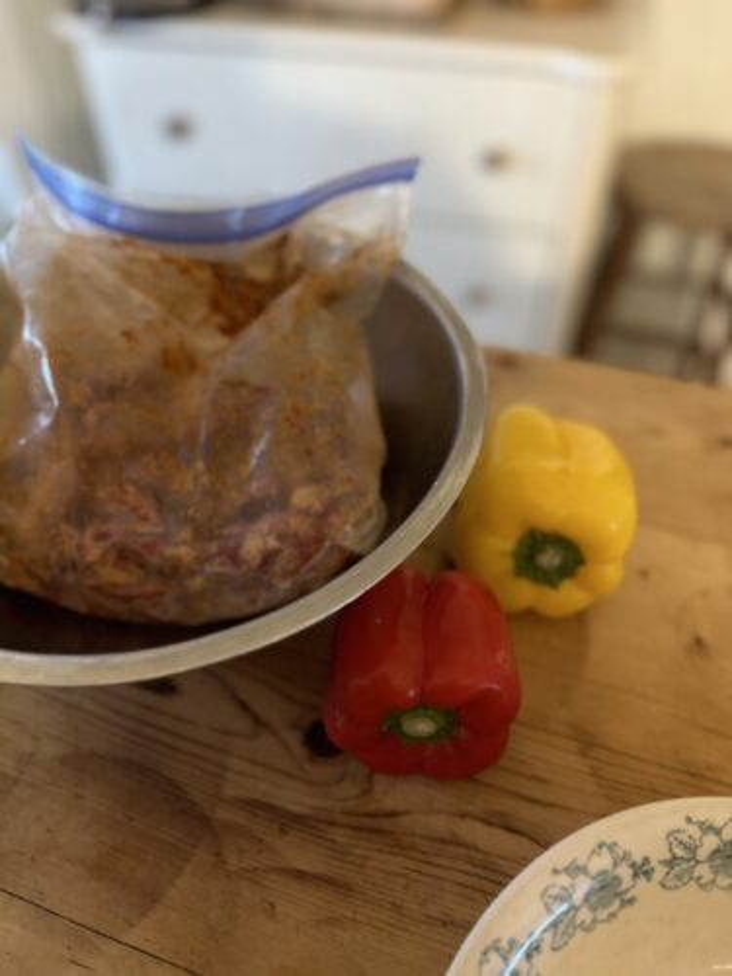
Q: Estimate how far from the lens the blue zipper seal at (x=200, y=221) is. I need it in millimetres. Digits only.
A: 826
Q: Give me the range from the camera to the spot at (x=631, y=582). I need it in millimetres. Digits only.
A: 825
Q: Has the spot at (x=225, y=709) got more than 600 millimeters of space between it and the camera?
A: Yes.
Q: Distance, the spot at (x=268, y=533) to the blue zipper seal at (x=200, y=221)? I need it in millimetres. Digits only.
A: 219
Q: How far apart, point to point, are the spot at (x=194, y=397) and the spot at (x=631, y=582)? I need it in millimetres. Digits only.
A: 297
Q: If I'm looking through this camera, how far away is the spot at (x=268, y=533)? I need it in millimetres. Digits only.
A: 736
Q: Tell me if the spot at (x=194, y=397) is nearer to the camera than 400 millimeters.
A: No.
